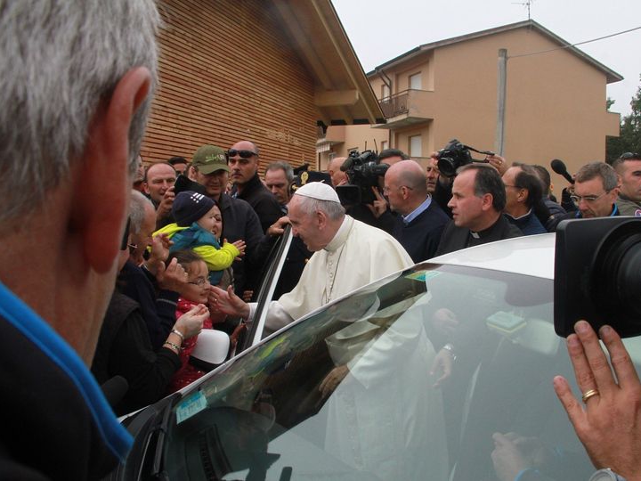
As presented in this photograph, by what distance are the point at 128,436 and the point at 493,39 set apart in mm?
31325

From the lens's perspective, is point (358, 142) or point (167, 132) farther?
point (358, 142)

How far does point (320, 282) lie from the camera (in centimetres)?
336

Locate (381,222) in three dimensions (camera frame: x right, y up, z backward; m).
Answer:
(0.54, 0.16, -4.85)

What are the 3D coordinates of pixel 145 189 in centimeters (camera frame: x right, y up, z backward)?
(-167, 49, -529)

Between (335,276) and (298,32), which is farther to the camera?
(298,32)

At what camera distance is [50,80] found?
603 mm

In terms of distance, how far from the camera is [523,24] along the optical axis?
29.0 m

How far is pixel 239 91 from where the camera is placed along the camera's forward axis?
9.41m

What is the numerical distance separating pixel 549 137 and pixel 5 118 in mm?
31096

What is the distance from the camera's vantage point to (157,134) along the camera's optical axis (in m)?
7.58

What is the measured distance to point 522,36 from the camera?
95.9 feet

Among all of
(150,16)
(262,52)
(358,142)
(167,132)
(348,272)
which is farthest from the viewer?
(358,142)

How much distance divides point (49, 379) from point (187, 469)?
105cm

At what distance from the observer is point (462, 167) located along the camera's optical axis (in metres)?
3.91

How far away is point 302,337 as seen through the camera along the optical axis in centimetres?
206

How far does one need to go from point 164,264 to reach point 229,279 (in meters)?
0.87

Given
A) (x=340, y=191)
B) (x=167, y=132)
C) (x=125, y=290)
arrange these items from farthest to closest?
(x=167, y=132), (x=340, y=191), (x=125, y=290)

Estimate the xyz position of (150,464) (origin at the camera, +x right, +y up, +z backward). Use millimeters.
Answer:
(-474, -626, -1549)

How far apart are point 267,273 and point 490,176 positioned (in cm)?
159

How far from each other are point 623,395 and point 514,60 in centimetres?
3078

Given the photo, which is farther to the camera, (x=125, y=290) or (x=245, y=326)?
(x=245, y=326)

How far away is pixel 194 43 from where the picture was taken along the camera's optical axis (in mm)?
8308
